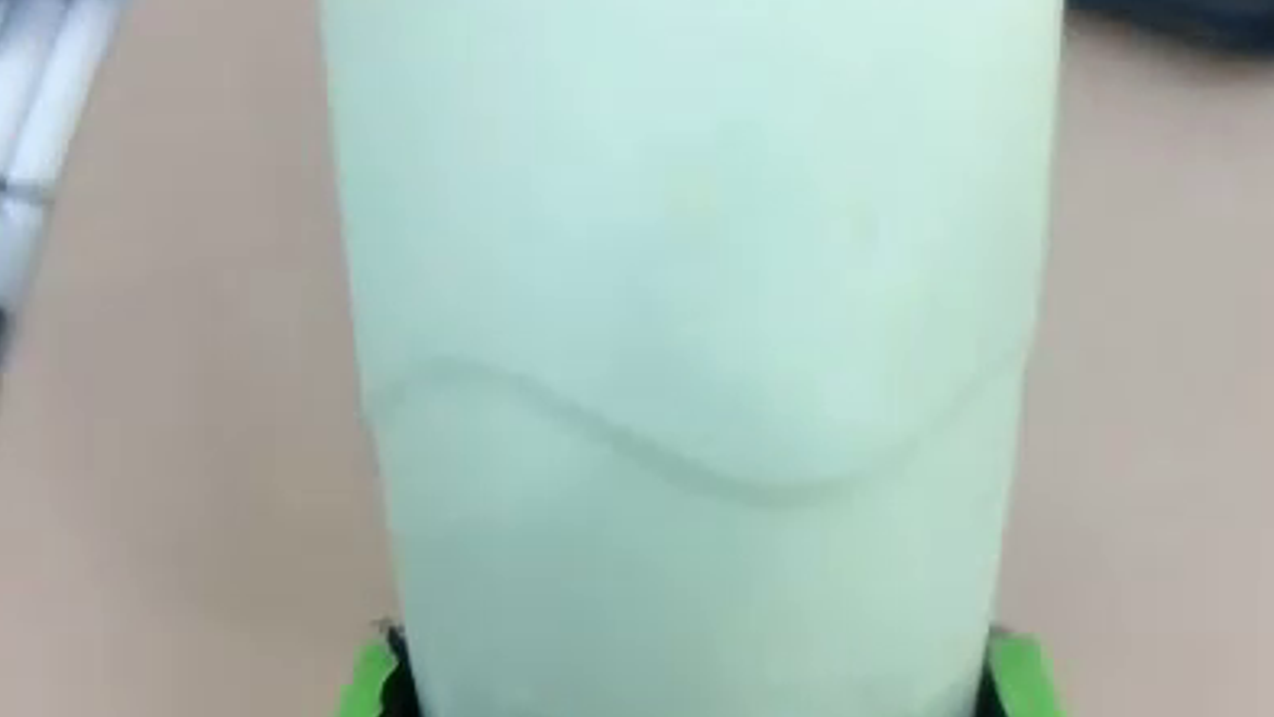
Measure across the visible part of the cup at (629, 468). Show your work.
Actual span ≈ 6.4 cm
Edges: (379, 465), (1008, 475)
Span in the image = √((1008 − 379)² + (475 − 465)²) = 629 px
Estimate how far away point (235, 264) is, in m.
0.267
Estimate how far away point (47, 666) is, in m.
0.266
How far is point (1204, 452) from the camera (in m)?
0.257
